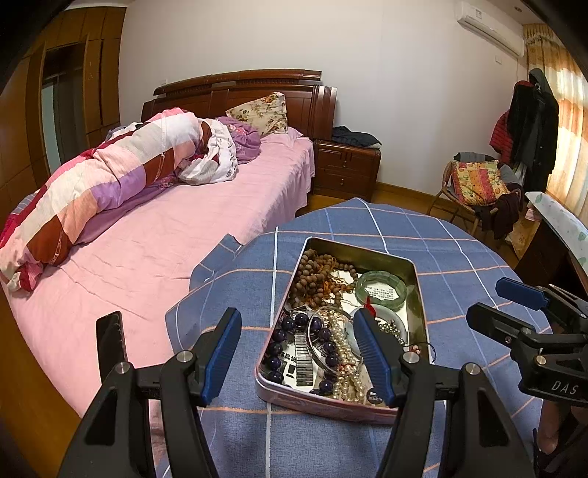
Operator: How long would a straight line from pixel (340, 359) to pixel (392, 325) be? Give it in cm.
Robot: Just about 7.4 cm.
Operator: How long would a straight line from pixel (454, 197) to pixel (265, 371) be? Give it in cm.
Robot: Just about 151.6 cm.
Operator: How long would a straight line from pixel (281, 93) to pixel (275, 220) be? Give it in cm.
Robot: Just about 129.8 cm.
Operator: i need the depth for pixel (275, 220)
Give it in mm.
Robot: I'd say 834 mm.
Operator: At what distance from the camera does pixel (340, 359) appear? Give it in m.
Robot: The depth is 0.195 m.
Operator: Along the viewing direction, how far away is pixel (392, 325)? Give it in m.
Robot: Looks like 0.225 m.
